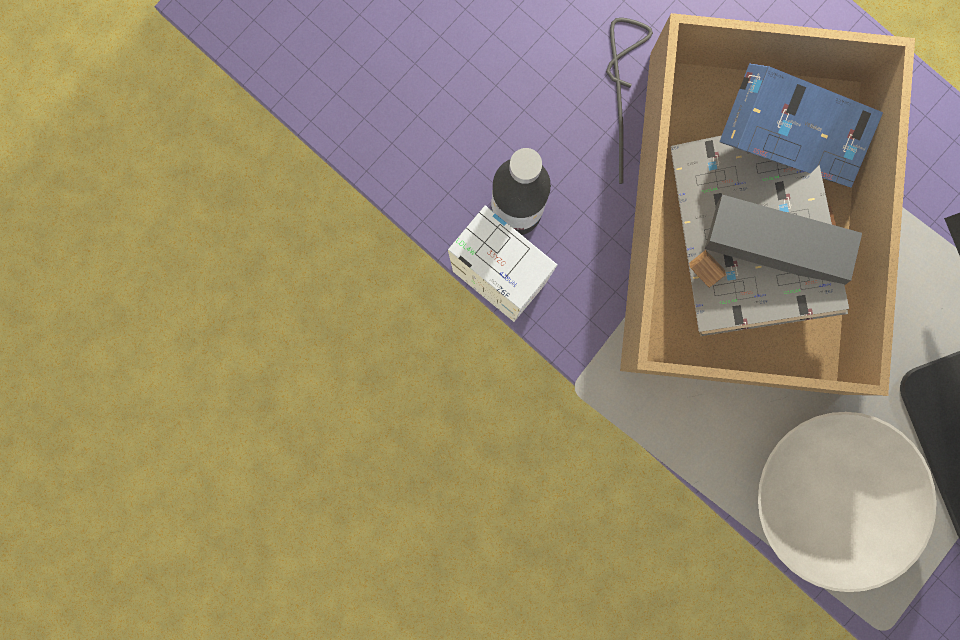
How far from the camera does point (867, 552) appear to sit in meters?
1.05

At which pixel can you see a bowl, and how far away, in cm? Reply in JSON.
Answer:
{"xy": [847, 501], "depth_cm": 106.7}

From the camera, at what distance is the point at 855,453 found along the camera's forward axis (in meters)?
1.07

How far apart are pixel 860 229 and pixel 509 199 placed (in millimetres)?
419

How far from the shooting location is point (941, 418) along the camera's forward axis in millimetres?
1068

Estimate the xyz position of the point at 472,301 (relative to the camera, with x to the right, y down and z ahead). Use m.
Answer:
(-0.015, -0.038, 1.900)

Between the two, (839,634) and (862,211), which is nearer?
(862,211)

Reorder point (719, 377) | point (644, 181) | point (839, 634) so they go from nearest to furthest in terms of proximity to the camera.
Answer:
point (719, 377) < point (644, 181) < point (839, 634)

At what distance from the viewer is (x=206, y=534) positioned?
1.87 metres

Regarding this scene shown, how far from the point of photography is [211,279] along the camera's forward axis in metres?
1.90

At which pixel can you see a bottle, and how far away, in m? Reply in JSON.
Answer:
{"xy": [521, 190], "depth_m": 0.912}

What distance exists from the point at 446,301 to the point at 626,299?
0.84 metres

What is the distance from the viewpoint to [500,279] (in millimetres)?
913

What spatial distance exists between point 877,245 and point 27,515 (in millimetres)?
1663

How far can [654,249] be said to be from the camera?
971 mm

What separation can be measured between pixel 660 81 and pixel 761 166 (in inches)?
5.92

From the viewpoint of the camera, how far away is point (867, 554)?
3.437 ft

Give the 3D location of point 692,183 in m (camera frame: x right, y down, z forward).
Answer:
(0.242, -0.155, 1.059)

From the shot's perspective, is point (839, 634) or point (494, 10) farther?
point (839, 634)
